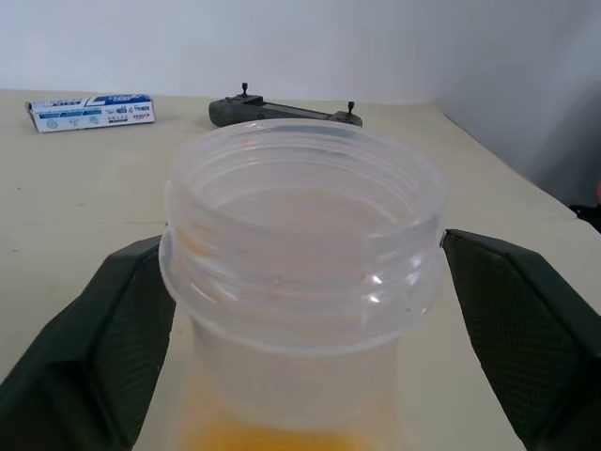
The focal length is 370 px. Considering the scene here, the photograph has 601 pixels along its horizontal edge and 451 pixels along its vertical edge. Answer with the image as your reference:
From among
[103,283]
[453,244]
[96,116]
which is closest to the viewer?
[103,283]

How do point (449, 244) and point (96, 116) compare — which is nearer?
point (449, 244)

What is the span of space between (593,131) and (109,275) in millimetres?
1037

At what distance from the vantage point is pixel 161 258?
0.259 feet

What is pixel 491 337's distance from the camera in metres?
0.077

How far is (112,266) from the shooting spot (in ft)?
0.233

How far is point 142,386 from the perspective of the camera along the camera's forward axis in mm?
70

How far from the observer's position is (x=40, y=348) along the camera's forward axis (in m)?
0.056

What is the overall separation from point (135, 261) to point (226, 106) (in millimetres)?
501

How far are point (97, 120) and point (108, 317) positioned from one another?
548 millimetres

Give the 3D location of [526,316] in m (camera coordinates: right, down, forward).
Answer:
(0.042, 0.016, 0.067)

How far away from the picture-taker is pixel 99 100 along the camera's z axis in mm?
524

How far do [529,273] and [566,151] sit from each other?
96.7cm

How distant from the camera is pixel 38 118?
0.487m

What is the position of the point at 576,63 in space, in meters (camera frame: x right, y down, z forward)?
(0.571, -0.330, 0.744)

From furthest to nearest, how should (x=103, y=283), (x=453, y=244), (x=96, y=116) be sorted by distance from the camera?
(x=96, y=116), (x=453, y=244), (x=103, y=283)

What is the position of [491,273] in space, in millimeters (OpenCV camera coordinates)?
(41, 10, 77)

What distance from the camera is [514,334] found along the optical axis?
2.74 inches

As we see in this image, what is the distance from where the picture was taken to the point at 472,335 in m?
0.084

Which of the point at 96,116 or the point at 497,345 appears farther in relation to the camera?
the point at 96,116

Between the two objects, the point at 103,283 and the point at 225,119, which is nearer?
the point at 103,283

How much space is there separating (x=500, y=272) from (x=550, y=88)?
895mm

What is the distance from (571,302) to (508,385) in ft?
0.069
